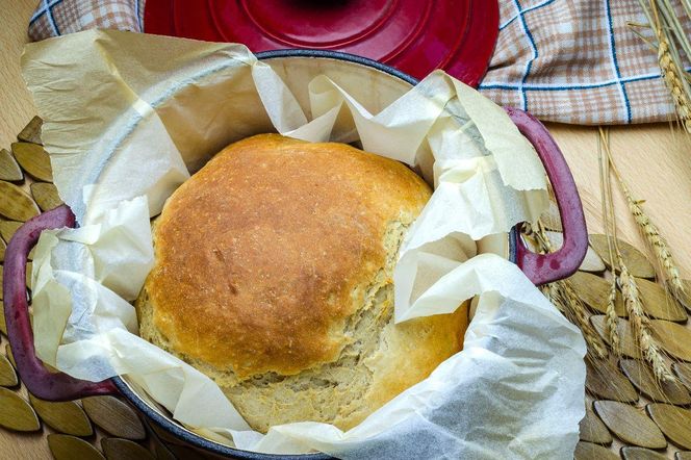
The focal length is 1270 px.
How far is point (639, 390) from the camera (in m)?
0.83
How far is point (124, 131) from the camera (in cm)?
75.3
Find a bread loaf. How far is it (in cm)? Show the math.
Position in the image: (292, 281)
Opposite edges: (196, 175), (395, 393)
Apparent size = sqrt((395 - 196)^2 + (393 - 175)^2) = 295 px
Real size: about 16.7 cm
Distance from the camera = focal length * real size / apparent size = 1270 * 16.7 / 295 = 71.9 cm
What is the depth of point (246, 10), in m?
0.88
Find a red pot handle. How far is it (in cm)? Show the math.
Position in the image: (565, 205)
Opposite edges: (532, 116), (561, 278)
Apparent size = sqrt((561 - 532)^2 + (278 - 116)^2) = 165 px
Real size: about 9.2 cm
Distance from the camera = focal length * real size / apparent size = 1270 * 9.2 / 165 = 70.8 cm
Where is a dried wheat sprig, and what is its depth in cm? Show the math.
Position in the image: (625, 275)
Opposite edges: (600, 127), (659, 379)
Apparent size = sqrt((659 - 600)^2 + (379 - 127)^2) = 259 px
Real size: about 16.8 cm
Distance from the camera = focal length * real size / apparent size = 1270 * 16.8 / 259 = 82.4 cm
